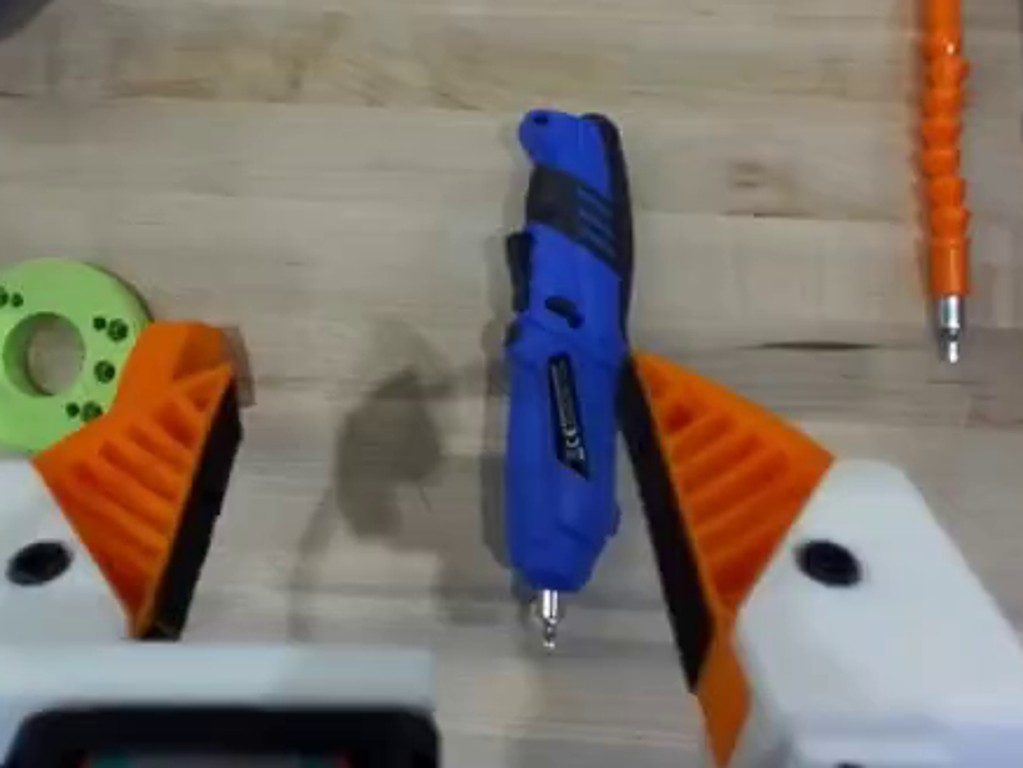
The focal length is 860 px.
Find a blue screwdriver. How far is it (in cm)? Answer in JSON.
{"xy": [572, 244], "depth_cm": 36.0}
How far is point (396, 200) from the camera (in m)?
0.40
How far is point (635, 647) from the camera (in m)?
0.38
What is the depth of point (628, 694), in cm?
37.8
